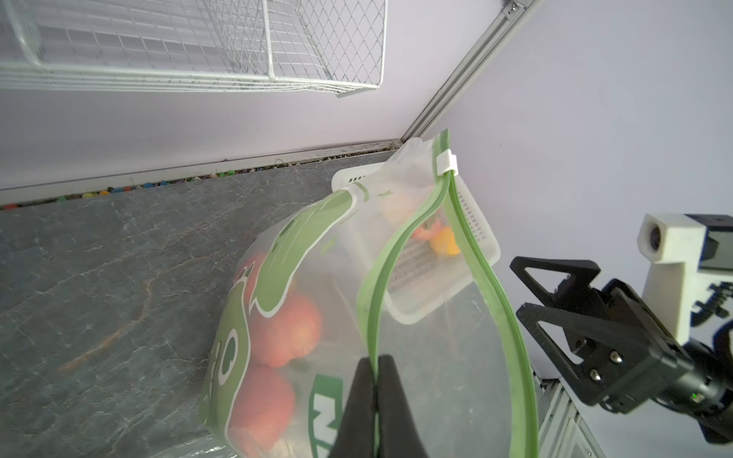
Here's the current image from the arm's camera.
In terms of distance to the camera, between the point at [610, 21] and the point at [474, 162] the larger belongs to the point at [474, 162].
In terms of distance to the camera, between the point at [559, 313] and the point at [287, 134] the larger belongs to the point at [287, 134].
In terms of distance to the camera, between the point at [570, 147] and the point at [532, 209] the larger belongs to the point at [532, 209].
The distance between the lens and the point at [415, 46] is 48 cm.
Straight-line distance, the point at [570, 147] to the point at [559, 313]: 48 cm.
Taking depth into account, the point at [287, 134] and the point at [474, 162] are 46 cm apart.
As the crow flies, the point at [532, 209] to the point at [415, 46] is 42 cm.
